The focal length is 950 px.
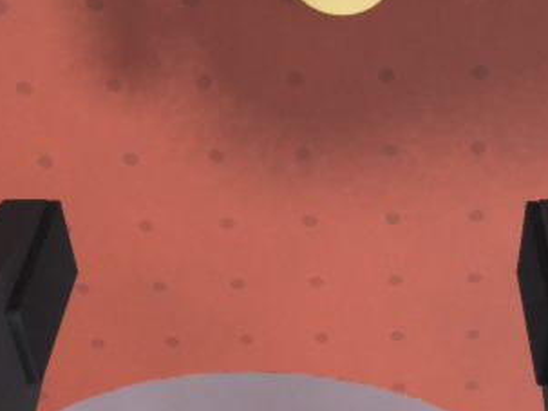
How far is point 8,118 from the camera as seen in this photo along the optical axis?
0.760 feet

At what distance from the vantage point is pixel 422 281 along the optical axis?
0.253 meters

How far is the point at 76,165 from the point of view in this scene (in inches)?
9.40

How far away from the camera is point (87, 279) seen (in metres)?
0.263
